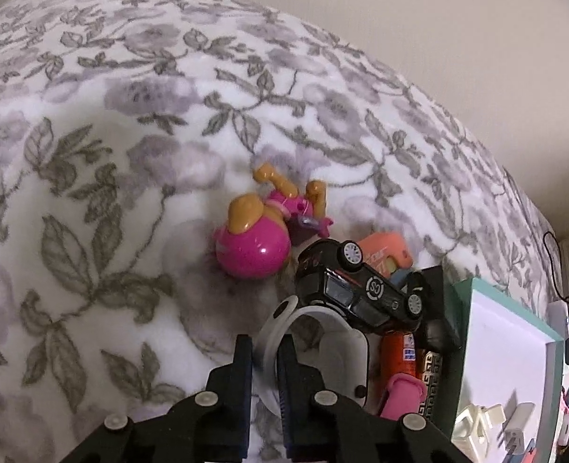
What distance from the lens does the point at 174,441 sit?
52mm

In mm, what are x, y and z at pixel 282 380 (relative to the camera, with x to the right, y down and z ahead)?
(0, 49, 87)

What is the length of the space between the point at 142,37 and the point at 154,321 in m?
0.276

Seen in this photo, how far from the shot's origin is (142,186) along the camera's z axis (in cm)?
15.7

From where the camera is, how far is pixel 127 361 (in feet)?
0.379

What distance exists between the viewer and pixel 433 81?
351mm

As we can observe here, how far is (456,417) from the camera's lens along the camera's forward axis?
0.134 meters

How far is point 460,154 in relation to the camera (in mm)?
318

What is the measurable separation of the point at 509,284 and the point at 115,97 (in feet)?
1.402

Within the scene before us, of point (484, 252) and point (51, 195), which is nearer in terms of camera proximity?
point (51, 195)

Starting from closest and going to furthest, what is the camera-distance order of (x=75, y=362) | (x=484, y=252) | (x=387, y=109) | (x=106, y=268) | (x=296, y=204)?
(x=75, y=362), (x=106, y=268), (x=296, y=204), (x=484, y=252), (x=387, y=109)

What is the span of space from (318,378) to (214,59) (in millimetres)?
265

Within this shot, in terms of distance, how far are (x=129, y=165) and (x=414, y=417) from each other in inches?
7.47

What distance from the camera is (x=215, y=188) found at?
0.173m

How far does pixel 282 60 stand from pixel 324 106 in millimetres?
74

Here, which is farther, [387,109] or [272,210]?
[387,109]

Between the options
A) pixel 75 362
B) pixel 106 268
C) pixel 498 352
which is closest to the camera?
pixel 75 362

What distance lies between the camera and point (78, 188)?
141 mm

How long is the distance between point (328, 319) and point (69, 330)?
0.419 feet

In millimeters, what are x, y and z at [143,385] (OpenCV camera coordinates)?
(-68, 74, 113)

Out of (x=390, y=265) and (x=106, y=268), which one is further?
(x=390, y=265)

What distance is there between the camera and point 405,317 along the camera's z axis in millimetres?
123

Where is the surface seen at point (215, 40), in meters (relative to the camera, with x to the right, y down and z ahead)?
(-0.065, -0.201, 0.247)
